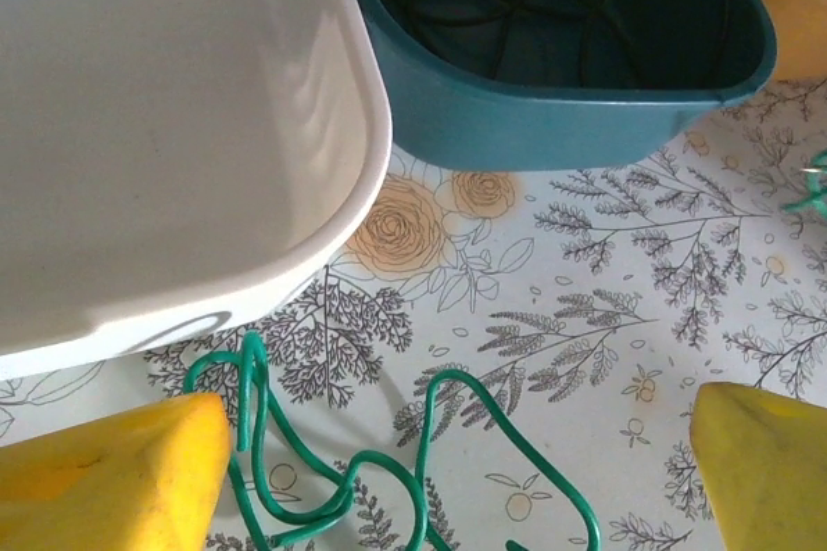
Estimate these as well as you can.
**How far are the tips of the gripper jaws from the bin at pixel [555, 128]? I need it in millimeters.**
112

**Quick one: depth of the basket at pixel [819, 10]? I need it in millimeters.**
231

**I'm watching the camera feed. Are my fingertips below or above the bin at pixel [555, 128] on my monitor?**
below

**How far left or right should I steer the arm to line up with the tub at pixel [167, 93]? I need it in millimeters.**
107 left

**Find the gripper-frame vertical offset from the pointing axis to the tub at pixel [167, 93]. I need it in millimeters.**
27 up

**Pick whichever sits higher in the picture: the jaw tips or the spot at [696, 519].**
the jaw tips

